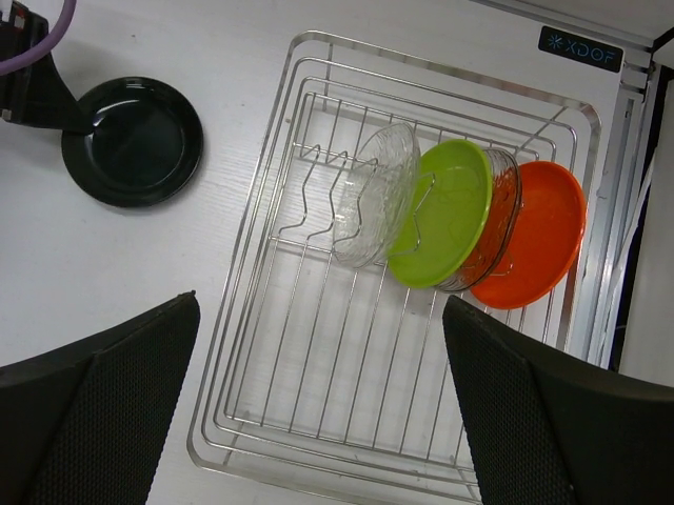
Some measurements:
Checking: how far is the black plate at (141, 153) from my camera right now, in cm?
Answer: Looks like 46.0cm.
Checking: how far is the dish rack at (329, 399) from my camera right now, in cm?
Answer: Looks like 45.8cm.
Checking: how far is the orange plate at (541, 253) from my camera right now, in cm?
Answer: Looks like 36.9cm.
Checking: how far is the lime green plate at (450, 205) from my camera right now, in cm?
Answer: Looks like 38.2cm.
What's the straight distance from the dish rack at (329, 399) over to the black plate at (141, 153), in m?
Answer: I get 0.347m.
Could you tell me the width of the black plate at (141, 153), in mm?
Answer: 130mm, roughly.
